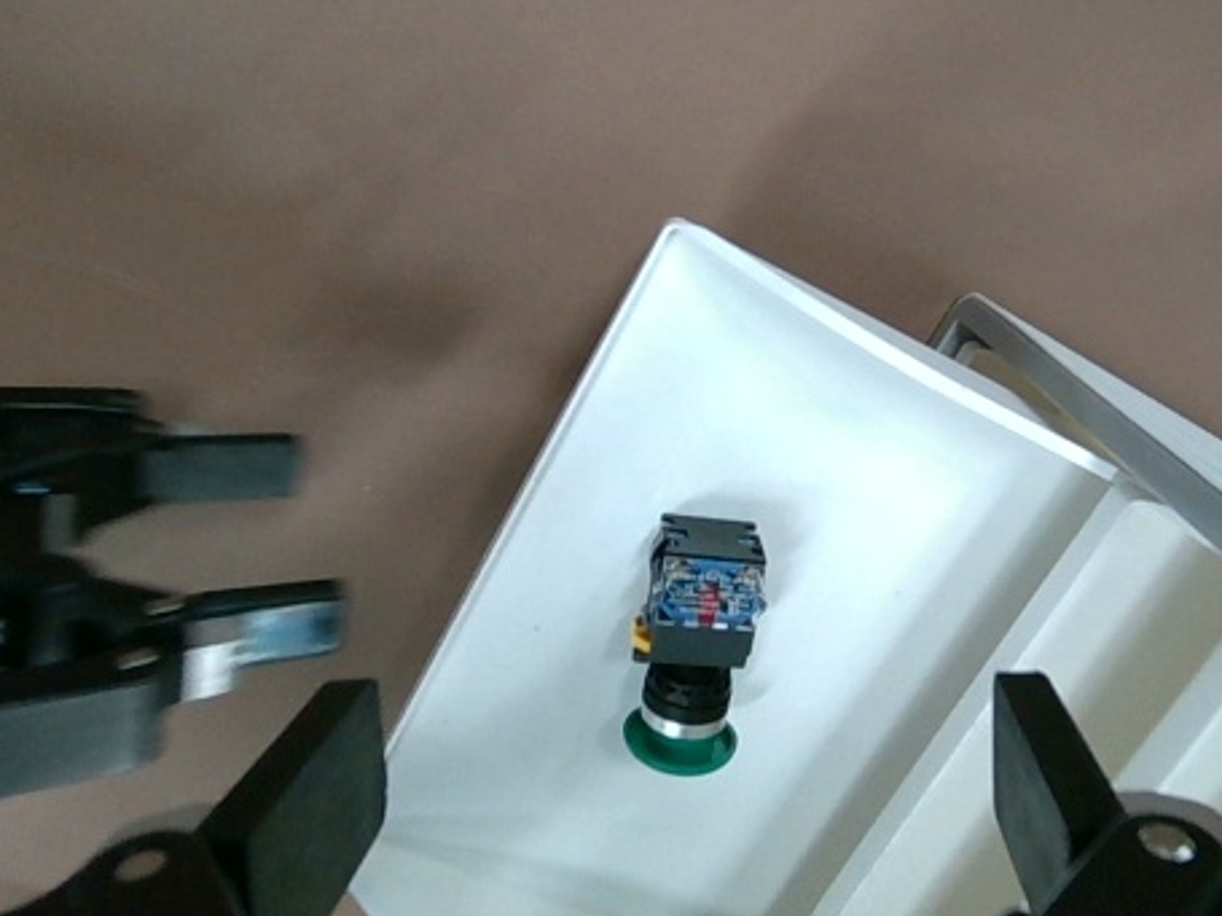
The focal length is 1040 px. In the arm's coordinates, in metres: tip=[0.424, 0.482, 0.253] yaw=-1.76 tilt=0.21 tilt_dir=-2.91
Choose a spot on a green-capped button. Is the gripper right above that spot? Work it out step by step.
Green-capped button: pixel (694, 651)
Spot straight below the gripper: (667, 342)
Gap right in the picture ~ 0.004 m
Gap up in the picture ~ -0.094 m
Picture right, in the arm's axes = (cos(yaw), sin(yaw)) = (cos(-1.76), sin(-1.76)) = (-0.188, -0.982)
Picture up, in the arm's axes = (-sin(yaw), cos(yaw)) = (0.982, -0.188)
Move = gap right * picture right + gap up * picture up = 0.004 * (-0.188, -0.982) + (-0.094) * (0.982, -0.188) = (-0.093, 0.014) m
Goal = tip + move = (0.424, 0.482) + (-0.093, 0.014) = (0.331, 0.496) m
Length of the move = sqrt((-0.093)**2 + 0.014**2) = 0.094 m
Lined up (within 0.02 m)? 0.094 >= 0.02, so no
